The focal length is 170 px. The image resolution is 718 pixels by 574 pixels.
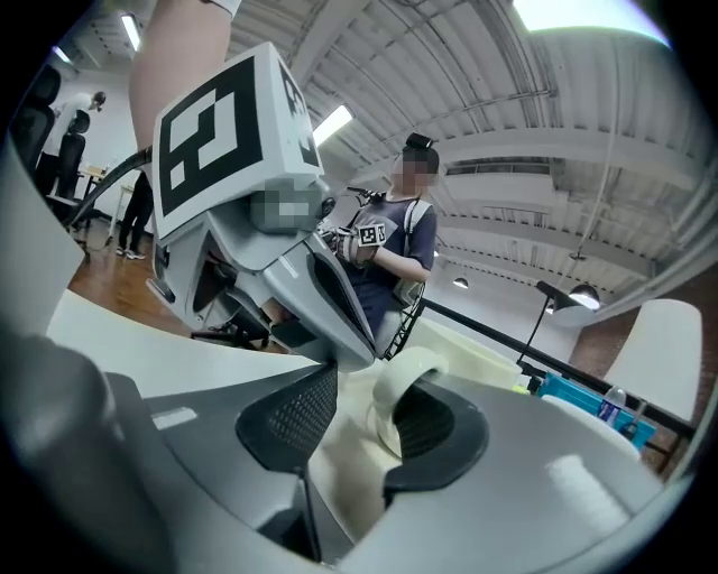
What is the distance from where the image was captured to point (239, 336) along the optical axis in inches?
39.03

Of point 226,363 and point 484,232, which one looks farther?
point 484,232

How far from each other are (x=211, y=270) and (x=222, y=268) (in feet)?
0.037

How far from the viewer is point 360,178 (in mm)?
3154

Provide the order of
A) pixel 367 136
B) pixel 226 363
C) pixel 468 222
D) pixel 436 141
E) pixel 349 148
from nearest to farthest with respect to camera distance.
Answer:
1. pixel 226 363
2. pixel 436 141
3. pixel 367 136
4. pixel 349 148
5. pixel 468 222

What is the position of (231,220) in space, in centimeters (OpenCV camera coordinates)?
(-6.2, -3.0, 6.7)

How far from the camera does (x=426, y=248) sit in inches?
24.60

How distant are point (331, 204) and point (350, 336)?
0.099 metres

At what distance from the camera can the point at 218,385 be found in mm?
136

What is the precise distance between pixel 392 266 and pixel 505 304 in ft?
16.494

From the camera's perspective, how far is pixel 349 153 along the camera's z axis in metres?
2.788

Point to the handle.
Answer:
[393, 388]

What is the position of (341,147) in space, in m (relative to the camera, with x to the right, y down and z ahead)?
(-0.364, -2.549, 2.679)

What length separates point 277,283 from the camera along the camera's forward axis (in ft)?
0.276

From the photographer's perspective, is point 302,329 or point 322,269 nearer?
point 302,329

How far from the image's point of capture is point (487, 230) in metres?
2.786

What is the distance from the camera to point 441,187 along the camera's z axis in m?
2.697

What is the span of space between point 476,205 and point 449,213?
0.776 m
